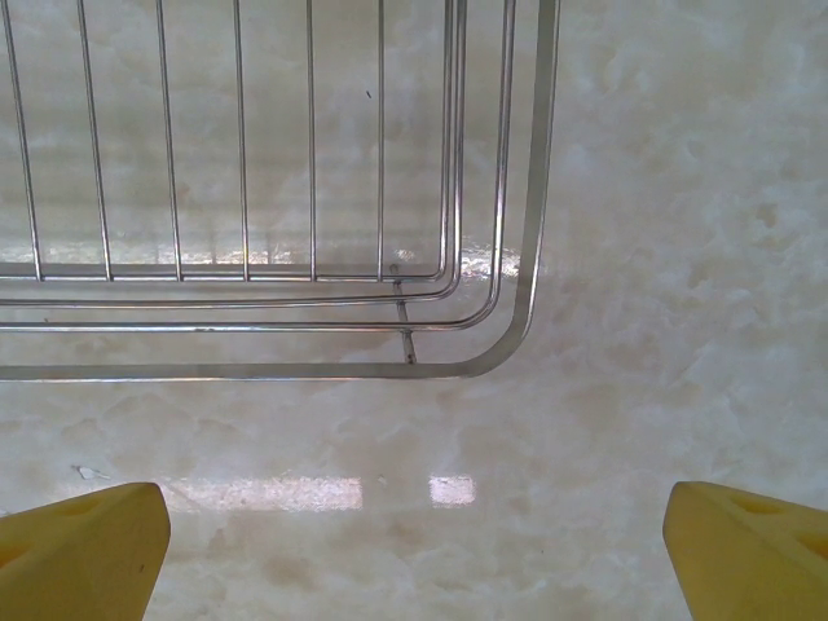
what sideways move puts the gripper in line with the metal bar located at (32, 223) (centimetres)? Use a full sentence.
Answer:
The arm's lateral step to align the jaws with the metal bar located at (32, 223) is 17.9 centimetres left.
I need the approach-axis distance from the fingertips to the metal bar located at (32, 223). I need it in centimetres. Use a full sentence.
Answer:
Depth-wise, along the approach, the metal bar located at (32, 223) lies in front of the fingers by 16.4 centimetres.
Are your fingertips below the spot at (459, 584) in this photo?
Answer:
No.
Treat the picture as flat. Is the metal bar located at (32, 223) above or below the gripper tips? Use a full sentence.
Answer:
In the picture, the metal bar located at (32, 223) is above the gripper tips.
